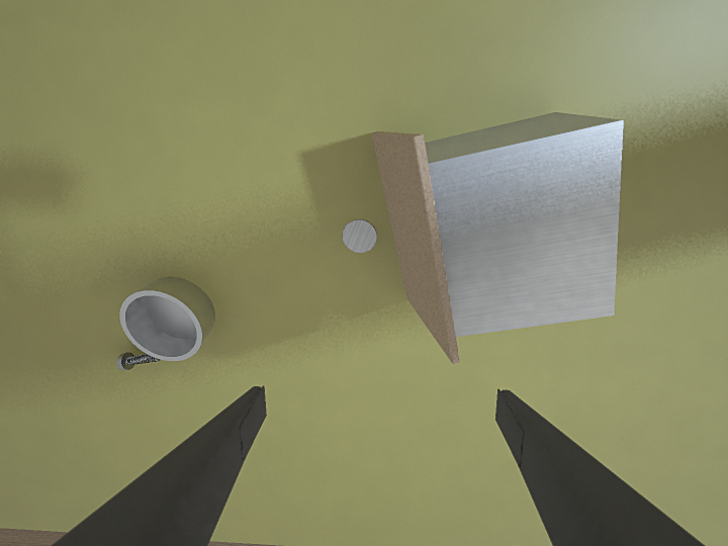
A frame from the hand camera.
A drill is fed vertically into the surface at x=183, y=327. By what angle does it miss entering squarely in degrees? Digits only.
0
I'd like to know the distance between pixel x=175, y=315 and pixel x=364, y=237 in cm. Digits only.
17.1
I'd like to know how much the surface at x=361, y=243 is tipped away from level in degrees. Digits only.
0
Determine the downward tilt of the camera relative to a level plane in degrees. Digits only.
64
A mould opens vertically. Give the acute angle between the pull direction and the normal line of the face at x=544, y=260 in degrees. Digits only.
0
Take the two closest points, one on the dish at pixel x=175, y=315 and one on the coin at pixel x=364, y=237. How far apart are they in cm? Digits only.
12.1
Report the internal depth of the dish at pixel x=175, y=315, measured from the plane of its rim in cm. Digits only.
2.2
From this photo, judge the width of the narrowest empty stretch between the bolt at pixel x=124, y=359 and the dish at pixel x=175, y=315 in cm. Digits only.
1.8
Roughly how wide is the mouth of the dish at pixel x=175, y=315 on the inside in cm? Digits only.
5.5
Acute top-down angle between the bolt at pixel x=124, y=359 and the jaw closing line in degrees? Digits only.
12
